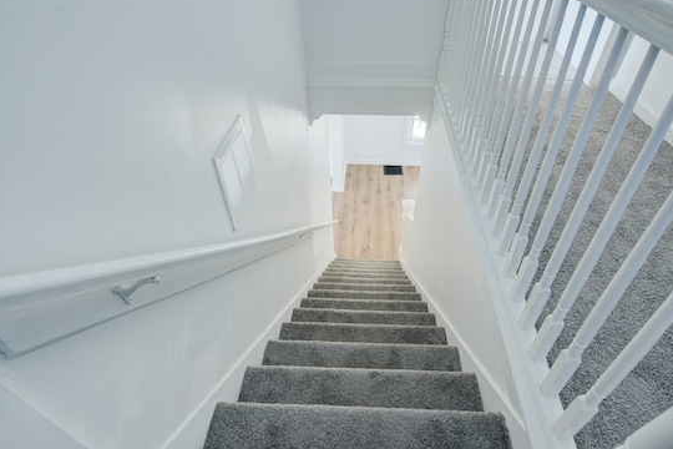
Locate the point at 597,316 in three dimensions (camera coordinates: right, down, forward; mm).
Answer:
(538, 188, 705)

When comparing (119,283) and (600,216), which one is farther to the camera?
(600,216)

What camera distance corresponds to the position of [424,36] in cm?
286

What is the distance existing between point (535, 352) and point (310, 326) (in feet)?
4.52

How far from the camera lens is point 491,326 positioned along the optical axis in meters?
1.26

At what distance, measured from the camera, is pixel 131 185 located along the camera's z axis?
83cm

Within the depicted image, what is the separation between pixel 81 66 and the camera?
2.20 feet

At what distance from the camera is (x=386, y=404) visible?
1.37 metres

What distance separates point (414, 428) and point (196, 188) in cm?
104

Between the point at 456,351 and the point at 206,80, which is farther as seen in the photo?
the point at 456,351

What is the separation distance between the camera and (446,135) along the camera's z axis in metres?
2.31

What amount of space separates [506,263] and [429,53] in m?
2.39

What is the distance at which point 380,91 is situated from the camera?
10.7 feet

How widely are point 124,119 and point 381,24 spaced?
8.62ft

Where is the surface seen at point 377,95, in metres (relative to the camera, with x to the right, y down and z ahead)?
(0.39, -1.22, 3.30)

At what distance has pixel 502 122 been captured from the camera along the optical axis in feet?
4.34

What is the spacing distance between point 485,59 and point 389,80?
5.56 feet

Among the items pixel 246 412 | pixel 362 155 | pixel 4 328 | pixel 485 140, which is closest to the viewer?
pixel 4 328

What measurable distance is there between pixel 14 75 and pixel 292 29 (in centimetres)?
229

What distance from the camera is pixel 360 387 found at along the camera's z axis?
4.66 feet

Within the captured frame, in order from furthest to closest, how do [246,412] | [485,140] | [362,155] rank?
[362,155]
[485,140]
[246,412]

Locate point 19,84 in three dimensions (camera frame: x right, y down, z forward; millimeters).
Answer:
(-480, -214, 560)
